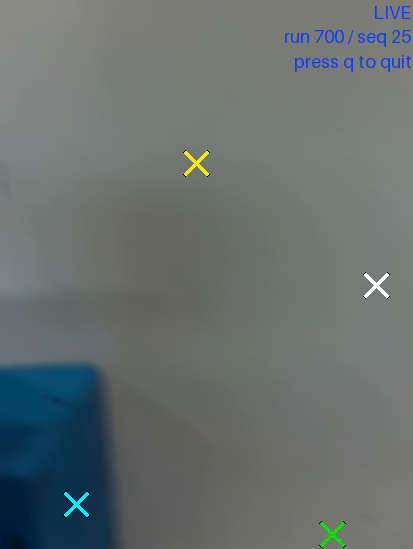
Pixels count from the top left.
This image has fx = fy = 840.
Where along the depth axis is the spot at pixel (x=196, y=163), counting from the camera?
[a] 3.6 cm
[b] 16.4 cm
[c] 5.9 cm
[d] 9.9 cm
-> b
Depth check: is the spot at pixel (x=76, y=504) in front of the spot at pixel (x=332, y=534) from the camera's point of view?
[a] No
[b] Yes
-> b
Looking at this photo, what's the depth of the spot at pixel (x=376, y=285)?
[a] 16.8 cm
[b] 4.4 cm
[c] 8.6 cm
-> a
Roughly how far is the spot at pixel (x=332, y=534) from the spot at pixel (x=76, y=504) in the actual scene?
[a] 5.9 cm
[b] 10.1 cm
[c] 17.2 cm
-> a
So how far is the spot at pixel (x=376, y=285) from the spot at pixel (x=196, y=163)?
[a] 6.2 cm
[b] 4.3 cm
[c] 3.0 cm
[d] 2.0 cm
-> b
